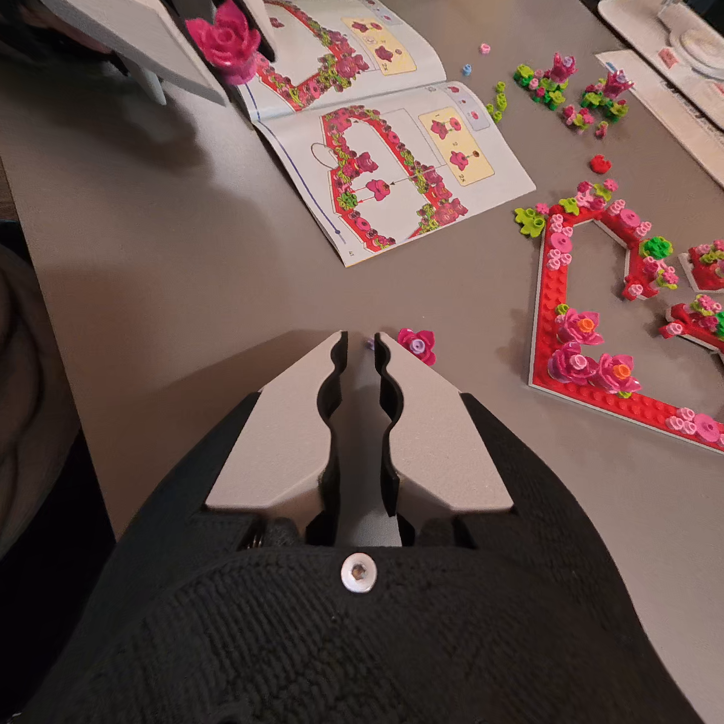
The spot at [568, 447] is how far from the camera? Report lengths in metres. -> The spot at [568, 447] sits about 0.166 m away.
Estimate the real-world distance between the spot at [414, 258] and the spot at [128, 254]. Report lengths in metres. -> Just about 0.158 m.
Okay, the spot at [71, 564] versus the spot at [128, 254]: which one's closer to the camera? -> The spot at [128, 254] sits closer.
